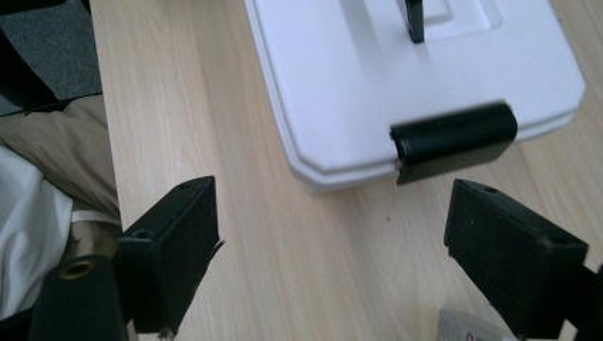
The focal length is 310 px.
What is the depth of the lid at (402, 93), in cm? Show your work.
Real size ≈ 17.5 cm
Edge pixels: (269, 93), (583, 93)
Apparent size = 583 − 269 = 314 px
Distance from the camera = focal length × real size ÷ apparent size = 310 × 17.5 ÷ 314 = 17.3 cm
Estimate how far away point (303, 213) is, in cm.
29.7
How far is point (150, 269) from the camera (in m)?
0.064
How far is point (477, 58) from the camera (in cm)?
17.2
